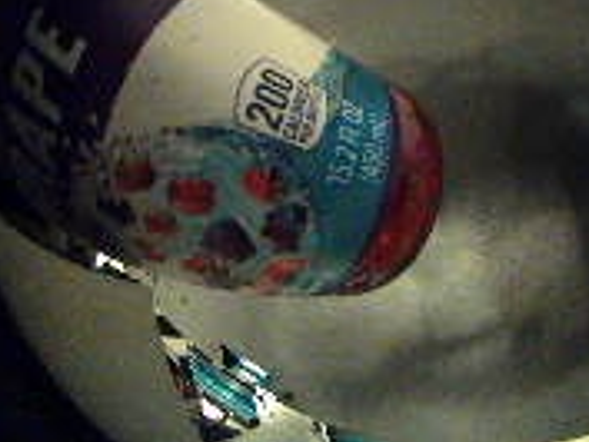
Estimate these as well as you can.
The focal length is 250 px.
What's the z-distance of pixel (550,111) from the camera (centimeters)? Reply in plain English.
The distance between the lens and pixel (550,111) is 12.2 cm.
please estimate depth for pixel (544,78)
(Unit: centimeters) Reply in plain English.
The distance between the lens and pixel (544,78) is 12.0 cm.
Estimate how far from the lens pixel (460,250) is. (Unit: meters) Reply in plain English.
From the viewpoint of this photo, pixel (460,250) is 0.182 m away.
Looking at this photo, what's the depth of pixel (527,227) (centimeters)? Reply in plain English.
The z-distance from the camera to pixel (527,227) is 14.7 cm.
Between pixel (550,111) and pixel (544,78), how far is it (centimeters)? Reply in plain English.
Measured in 3D, the distance from pixel (544,78) to pixel (550,111) is 3.3 cm.
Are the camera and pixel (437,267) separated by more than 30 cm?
No
